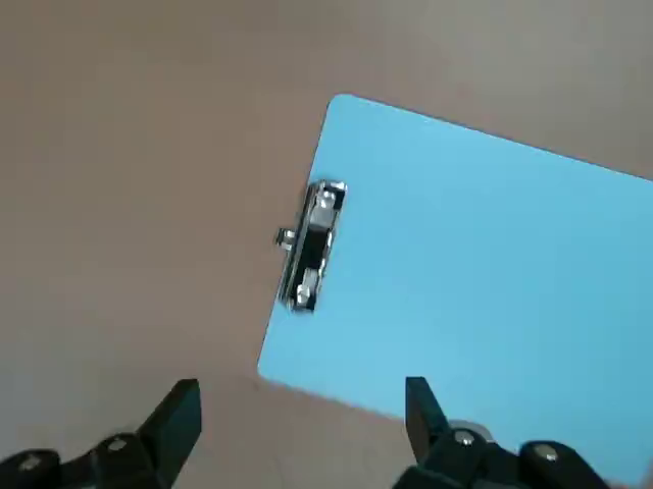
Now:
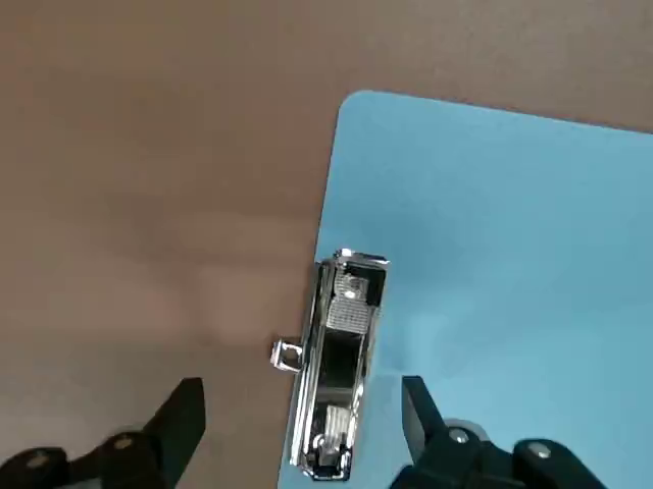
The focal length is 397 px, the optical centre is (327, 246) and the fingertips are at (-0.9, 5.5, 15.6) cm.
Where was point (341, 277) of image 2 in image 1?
[321, 193]
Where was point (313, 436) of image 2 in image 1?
[295, 284]
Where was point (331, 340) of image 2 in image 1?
[311, 232]
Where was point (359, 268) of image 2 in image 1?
[331, 187]
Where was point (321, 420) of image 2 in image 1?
[298, 280]
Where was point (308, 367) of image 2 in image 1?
[297, 243]
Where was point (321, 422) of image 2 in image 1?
[300, 278]
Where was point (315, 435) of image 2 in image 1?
[297, 285]
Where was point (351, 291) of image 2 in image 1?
[325, 202]
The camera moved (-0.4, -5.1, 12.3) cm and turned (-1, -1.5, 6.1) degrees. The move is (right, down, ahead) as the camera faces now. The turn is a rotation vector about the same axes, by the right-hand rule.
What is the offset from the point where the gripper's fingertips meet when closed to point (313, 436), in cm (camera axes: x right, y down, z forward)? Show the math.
Match in image 1: (295, 284)
Lens distortion: small
Without the rotation = (295, 284) rotated by (1, 1.5, -6.1) degrees = (309, 280)
Disparity in y = 280 − 436 = -156 px
Pixels from centre = 280 − 246 = 34 px
Depth = (focal length × move down − pixels from centre × move ahead) ÷ disparity = (397 × (-5.1) − 34 × 12.3) ÷ (-156) = (-2024.7 − 418.2) ÷ (-156) = -2442.9 ÷ (-156) = 15.7 cm
Right of the camera = (x − centre x) × depth ÷ focal length = (313 − 327) × 15.7 ÷ 397 = -0.6 cm
Down from the camera = (y − centre y) × depth ÷ focal length = (436 − 246) × 15.7 ÷ 397 = 7.5 cm
From the fingertips = (right, down, depth) − fingertips = (-0.6, 7.5, 15.7) − (-0.9, 5.5, 15.6) = (0.3, 2.0, 0.1) cm
Between the fingers? no
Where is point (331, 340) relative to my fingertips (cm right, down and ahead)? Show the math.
Match in image 1: (311, 232)
Lens distortion: small
Without the rotation = (311, 232) rotated by (1, 1.5, -6.1) degrees = (320, 226)
Disparity in y = 226 − 340 = -114 px
Pixels from centre = 226 − 246 = -20 px
Depth = (focal length × move down − pixels from centre × move ahead) ÷ disparity = (397 × (-5.1) − (-20) × 12.3) ÷ (-114) = (-2024.7 − (-246)) ÷ (-114) = -1778.7 ÷ (-114) = 15.6 cm
Right of the camera = (x − centre x) × depth ÷ focal length = (331 − 327) × 15.6 ÷ 397 = 0.2 cm
Down from the camera = (y − centre y) × depth ÷ focal length = (340 − 246) × 15.6 ÷ 397 = 3.7 cm
From the fingertips = (right, down, depth) − fingertips = (0.2, 3.7, 15.6) − (-0.9, 5.5, 15.6) = (1.1, -1.8, 0.0) cm
Between the fingers? maybe
